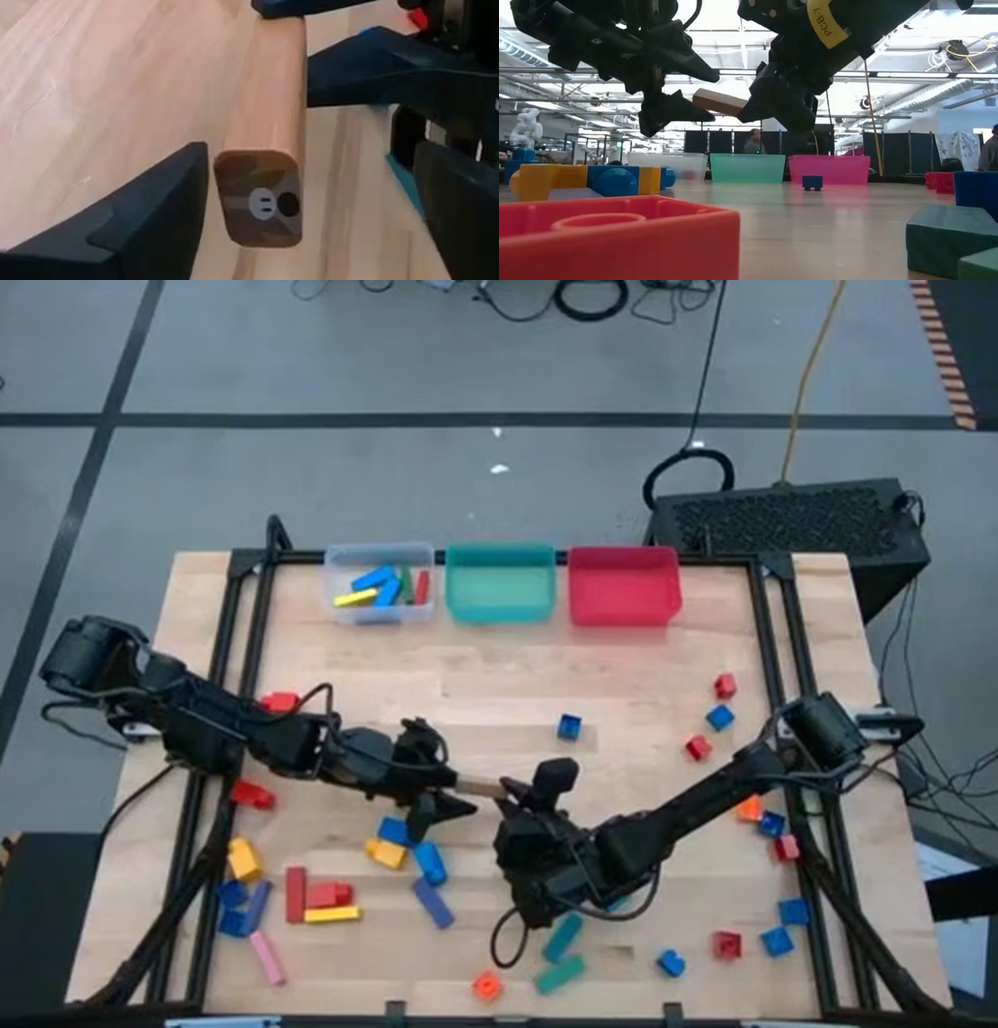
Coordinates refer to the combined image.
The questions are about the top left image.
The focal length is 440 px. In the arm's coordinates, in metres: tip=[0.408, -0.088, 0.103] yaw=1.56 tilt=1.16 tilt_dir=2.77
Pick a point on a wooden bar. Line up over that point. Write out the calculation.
Wooden bar: pixel (267, 129)
Going straight down, the gripper lands at: (126, 269)
Gap right in the image ≈ -0.023 m, after correcting for the viewing angle (in raw pixels, the point is right of the landing spot)
Gap up in the image ≈ -0.005 m, after correcting for the viewing angle (in raw pixels, the point is above the landing spot)
Image right, in the arm's axes = (cos(yaw), sin(yaw)) = (cos(1.56), sin(1.56)) = (0.011, 1.000)
Image up, in the arm's axes = (-sin(yaw), cos(yaw)) = (-1.000, 0.011)
Move = gap right × image right + gap up × image up = -0.023 × (0.011, 1.000) + (-0.005) × (-1.000, 0.011) = (0.005, -0.023) m
New position = tip + move = (0.408, -0.088) + (0.005, -0.023) = (0.413, -0.111) m
Length of the move = √(0.005² + (-0.023)²) = 0.024 m
Lined up before moving (within 0.02 m)? 0.024 ≥ 0.02, so no
